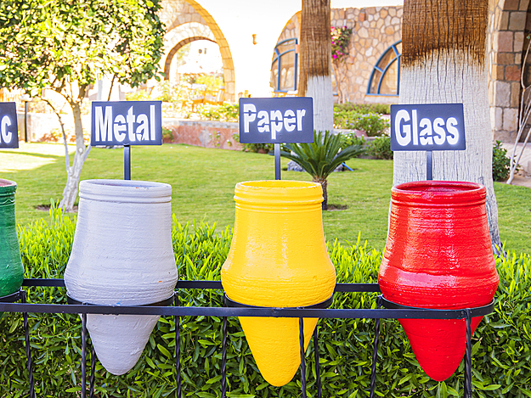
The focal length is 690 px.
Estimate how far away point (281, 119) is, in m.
2.340
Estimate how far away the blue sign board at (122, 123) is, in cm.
236.9
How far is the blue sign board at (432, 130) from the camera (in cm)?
231.6
